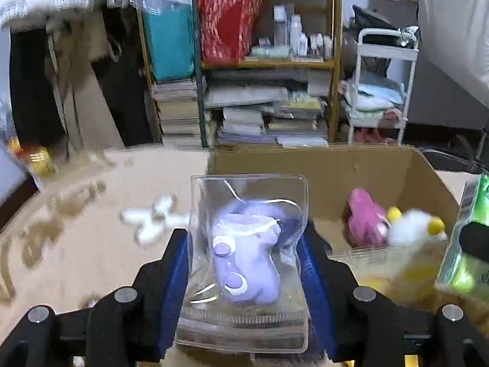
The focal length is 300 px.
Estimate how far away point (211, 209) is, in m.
0.126
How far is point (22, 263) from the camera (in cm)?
32.9
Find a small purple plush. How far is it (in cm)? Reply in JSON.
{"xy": [242, 238], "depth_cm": 12.0}
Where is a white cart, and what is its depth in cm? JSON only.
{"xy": [359, 120], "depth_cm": 90.5}
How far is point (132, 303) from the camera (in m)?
0.069
